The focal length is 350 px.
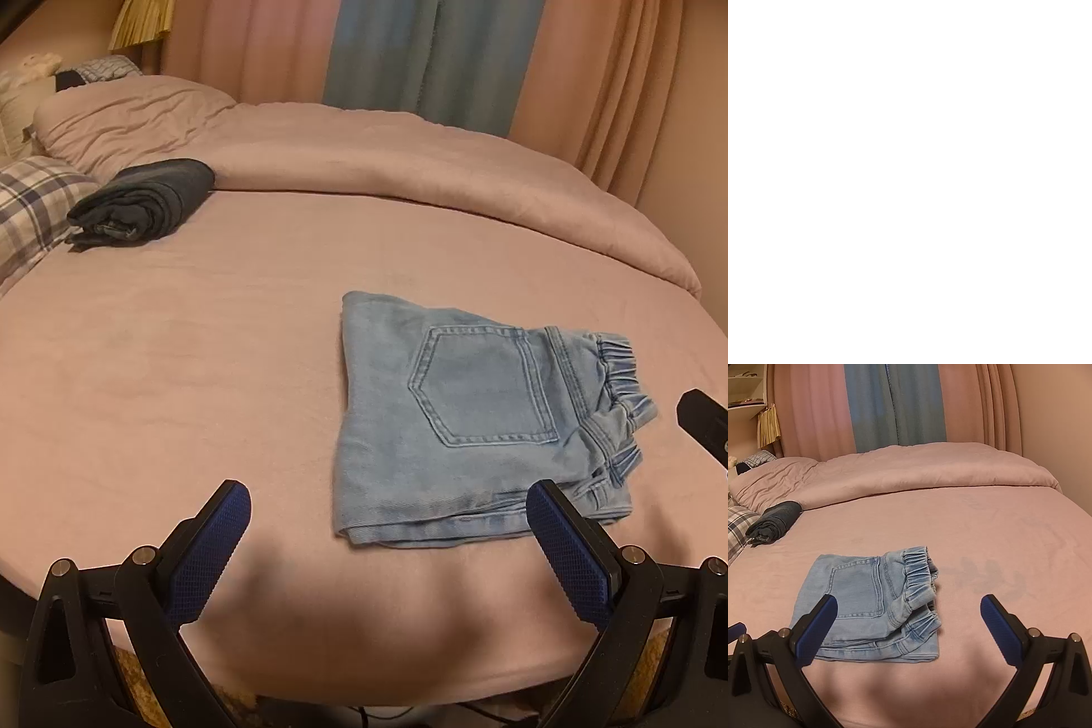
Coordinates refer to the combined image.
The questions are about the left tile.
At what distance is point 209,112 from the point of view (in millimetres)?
815

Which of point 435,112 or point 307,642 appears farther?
point 435,112

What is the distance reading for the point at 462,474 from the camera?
0.615 feet

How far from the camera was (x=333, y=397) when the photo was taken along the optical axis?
0.836 feet

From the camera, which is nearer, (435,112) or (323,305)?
(323,305)

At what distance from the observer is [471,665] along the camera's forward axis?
0.126m

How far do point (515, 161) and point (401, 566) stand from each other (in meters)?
1.069

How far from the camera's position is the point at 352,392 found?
0.220 metres

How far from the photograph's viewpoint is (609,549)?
6.0cm

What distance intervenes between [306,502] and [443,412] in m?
0.105

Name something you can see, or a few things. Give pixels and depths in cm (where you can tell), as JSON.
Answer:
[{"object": "dark rolled garment", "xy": [147, 205], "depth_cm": 39.2}, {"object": "bed", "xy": [226, 348], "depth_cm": 28.2}, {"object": "plaid pillow", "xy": [7, 230]}, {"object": "light-blue denim pants", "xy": [467, 426], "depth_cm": 21.6}]

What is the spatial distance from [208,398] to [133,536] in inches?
4.62

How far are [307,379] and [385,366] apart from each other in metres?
0.066

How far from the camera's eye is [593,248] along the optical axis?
0.593 meters

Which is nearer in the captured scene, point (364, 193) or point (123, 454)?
point (123, 454)

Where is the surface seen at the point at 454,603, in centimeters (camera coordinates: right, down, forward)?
(4.8, 13.4, 15.4)

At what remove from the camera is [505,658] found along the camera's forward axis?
0.127 meters

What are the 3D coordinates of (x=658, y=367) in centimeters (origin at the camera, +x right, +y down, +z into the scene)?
(39.0, 0.0, 33.5)
